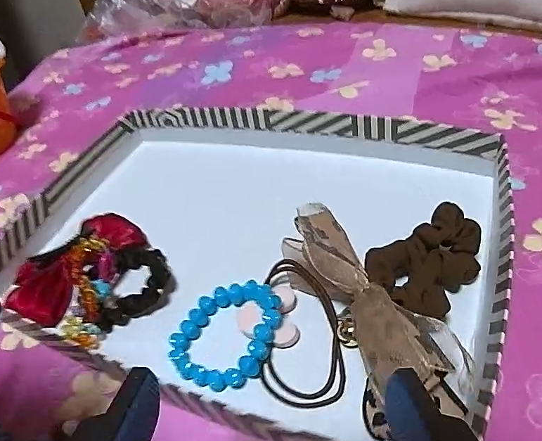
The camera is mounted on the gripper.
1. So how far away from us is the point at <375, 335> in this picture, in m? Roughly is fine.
Approximately 0.18 m
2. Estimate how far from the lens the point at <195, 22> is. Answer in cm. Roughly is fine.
Approximately 81 cm
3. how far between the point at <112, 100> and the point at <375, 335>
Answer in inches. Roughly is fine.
Approximately 20 in
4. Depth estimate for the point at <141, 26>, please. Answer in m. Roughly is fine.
Approximately 0.79 m
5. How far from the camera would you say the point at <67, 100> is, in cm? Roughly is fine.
Approximately 58 cm
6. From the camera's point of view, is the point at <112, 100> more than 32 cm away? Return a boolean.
True
